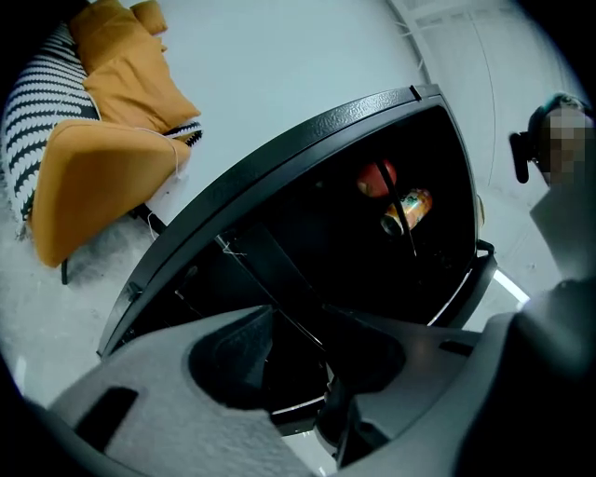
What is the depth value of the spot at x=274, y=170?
9.2 centimeters

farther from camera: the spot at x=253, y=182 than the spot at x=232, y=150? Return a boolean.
false

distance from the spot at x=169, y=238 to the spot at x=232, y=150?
72.4 centimeters

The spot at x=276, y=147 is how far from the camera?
8.8 centimeters

